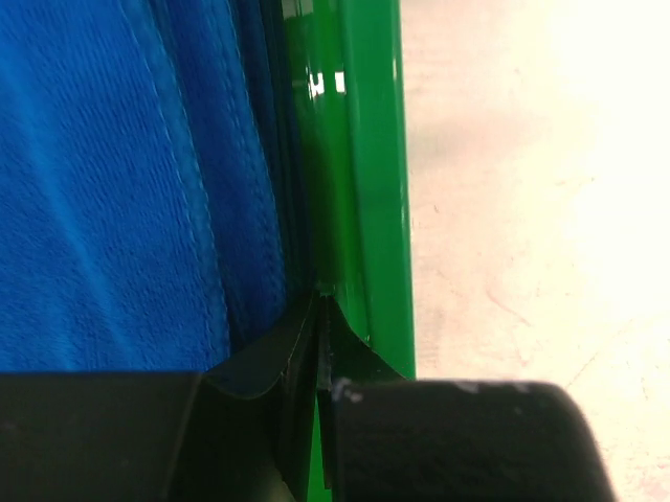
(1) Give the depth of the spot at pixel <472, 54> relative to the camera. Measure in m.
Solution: approximately 0.137 m
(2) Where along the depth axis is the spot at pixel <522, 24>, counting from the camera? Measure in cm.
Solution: approximately 13.4 cm
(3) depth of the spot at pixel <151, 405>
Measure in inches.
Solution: approximately 1.3 in
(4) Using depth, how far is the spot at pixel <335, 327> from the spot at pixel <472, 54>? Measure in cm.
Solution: approximately 10.3 cm
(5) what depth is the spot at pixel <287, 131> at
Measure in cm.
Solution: approximately 12.9 cm
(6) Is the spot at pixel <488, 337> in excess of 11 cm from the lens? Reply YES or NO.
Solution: YES
